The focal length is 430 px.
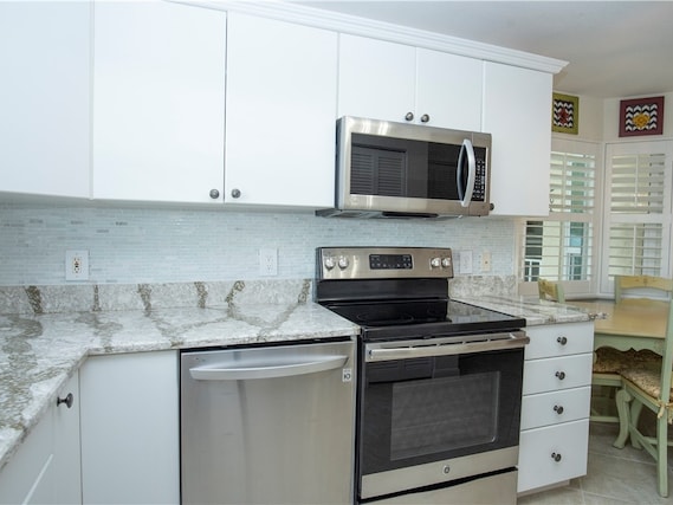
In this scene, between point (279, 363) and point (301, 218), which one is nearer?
point (279, 363)

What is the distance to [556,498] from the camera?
201 cm

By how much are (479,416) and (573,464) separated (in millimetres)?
662

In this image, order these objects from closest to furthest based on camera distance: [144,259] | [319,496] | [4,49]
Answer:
[4,49] < [319,496] < [144,259]

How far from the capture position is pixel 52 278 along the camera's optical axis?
5.67 feet

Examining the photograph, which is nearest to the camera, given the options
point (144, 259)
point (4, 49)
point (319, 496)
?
point (4, 49)

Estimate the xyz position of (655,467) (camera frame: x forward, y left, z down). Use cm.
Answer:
(226, -168, 113)

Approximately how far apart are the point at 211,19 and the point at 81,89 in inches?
20.7

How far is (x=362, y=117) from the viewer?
1810mm

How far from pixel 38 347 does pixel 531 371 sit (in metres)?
1.84

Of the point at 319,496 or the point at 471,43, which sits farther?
the point at 471,43

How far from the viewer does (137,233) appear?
1836 mm

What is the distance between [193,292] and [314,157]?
30.9 inches

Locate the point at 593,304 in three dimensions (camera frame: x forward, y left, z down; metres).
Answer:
(2.97, -1.77, 0.36)

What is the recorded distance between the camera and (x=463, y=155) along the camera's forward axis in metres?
1.92

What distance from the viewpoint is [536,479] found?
1932 millimetres

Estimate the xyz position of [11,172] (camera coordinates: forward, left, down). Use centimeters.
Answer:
(127, 95, -24)

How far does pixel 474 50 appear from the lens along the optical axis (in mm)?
1988

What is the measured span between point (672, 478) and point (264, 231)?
2411 millimetres

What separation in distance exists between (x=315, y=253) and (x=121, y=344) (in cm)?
100

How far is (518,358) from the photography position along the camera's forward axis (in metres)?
1.77

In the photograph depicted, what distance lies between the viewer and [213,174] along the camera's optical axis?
1630 mm

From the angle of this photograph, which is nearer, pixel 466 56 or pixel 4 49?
pixel 4 49
